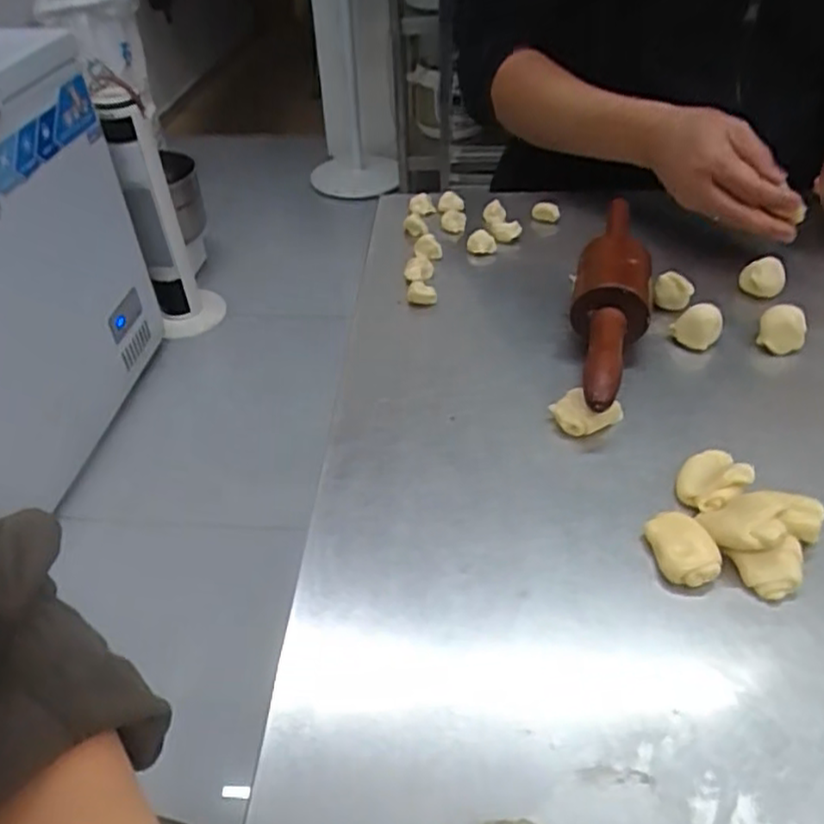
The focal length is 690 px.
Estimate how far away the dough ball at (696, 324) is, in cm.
56.2
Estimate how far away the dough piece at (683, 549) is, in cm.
40.3
